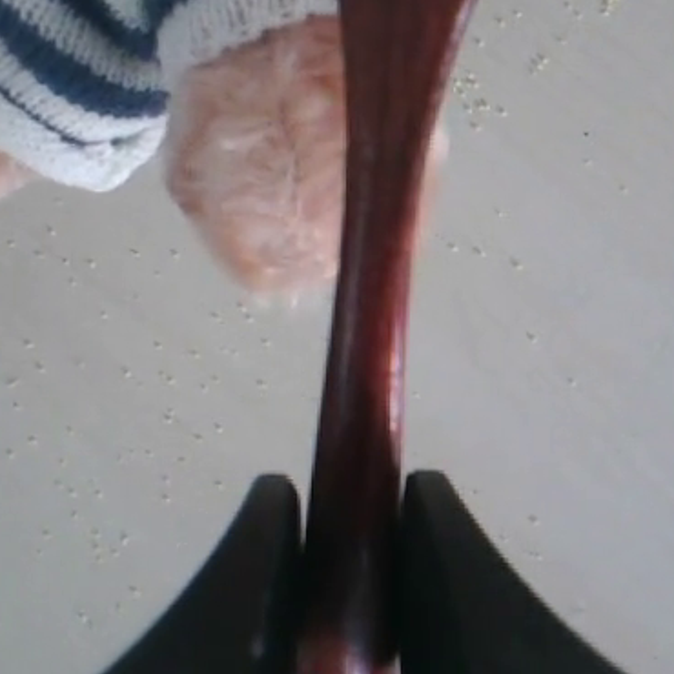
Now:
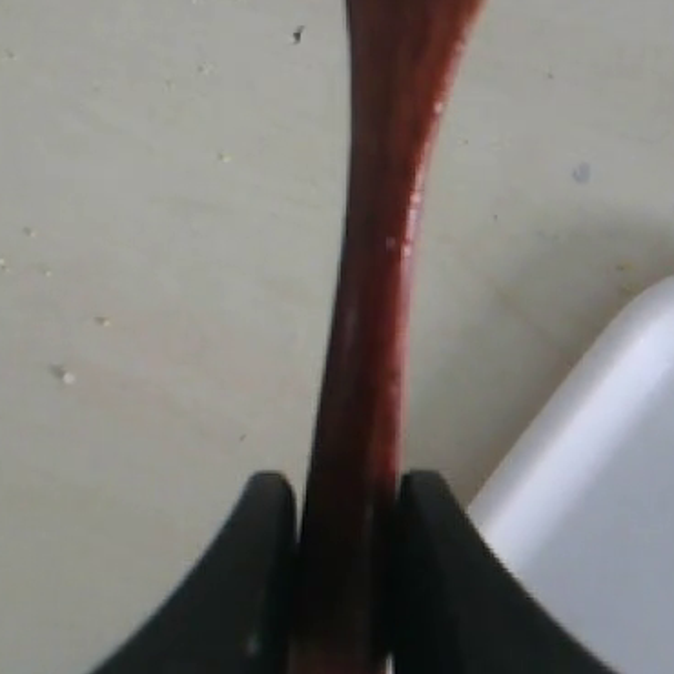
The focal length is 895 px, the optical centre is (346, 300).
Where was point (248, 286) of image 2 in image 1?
out of view
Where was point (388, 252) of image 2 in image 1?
moved
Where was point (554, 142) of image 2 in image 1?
out of view
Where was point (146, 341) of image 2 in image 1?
[603, 644]
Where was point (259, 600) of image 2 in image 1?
on the gripper
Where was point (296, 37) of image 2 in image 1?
out of view
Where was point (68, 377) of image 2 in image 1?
hidden
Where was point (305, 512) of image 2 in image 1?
on the gripper
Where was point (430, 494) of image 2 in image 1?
on the gripper
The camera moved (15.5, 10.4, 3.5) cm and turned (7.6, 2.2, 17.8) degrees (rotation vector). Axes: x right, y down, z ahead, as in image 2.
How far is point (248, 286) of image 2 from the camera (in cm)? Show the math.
Match in image 1: out of view, so can't triangulate
Depth ~ 22.7 cm
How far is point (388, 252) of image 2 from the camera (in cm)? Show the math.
Match in image 1: it moved, so can't triangulate
Depth ~ 10.2 cm
